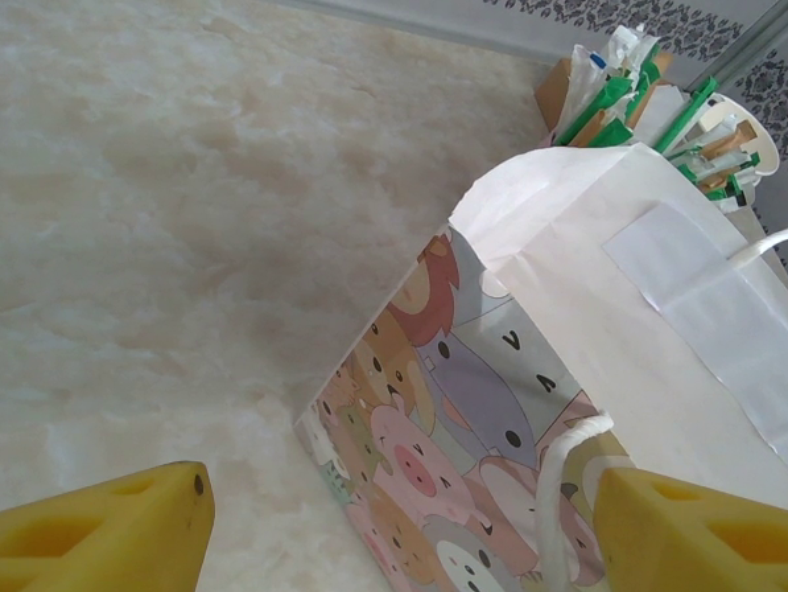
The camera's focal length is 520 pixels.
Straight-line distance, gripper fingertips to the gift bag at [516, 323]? 6.9 centimetres.
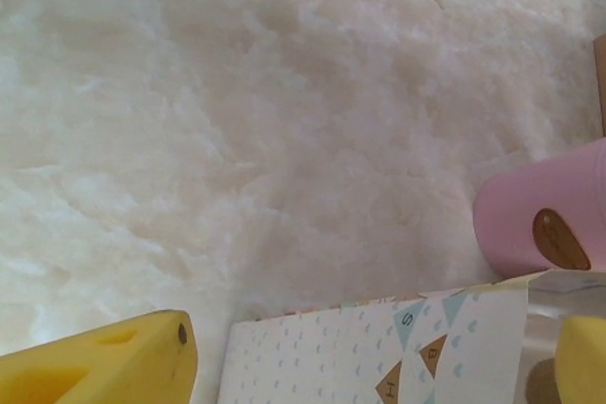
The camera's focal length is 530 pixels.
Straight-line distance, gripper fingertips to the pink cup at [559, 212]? 33.4 centimetres.
